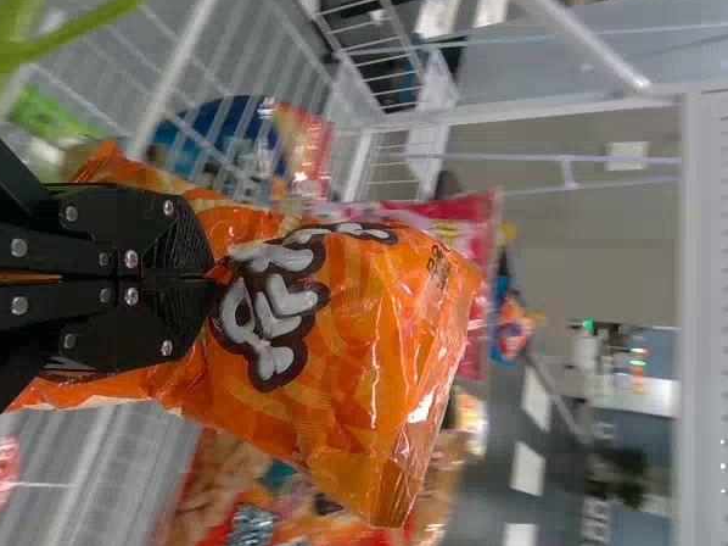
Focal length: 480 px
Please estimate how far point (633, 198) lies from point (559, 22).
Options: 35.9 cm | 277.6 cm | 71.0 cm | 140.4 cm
140.4 cm

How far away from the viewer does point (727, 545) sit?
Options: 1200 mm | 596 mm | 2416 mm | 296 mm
296 mm

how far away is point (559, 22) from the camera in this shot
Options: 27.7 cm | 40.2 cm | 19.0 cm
40.2 cm

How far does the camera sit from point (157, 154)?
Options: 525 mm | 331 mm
525 mm

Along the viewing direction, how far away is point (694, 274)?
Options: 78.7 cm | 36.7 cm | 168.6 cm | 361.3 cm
36.7 cm

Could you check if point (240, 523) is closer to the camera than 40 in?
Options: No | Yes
Yes

